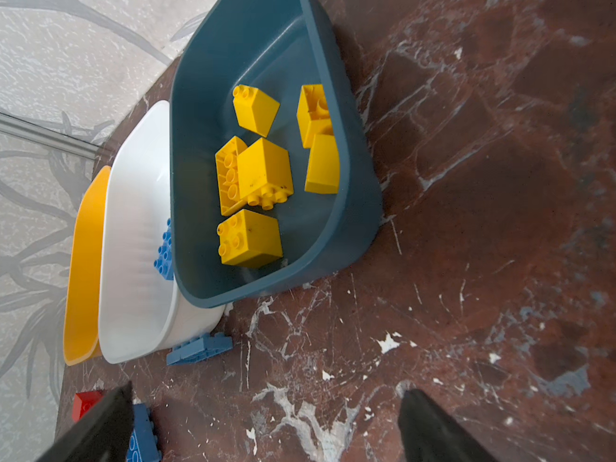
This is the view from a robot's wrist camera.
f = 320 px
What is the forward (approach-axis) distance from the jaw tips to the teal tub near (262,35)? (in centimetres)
Around 28.4 centimetres forward.
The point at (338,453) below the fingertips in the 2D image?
Yes.
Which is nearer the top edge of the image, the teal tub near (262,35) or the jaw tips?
The teal tub near (262,35) is closer to the top edge than the jaw tips.
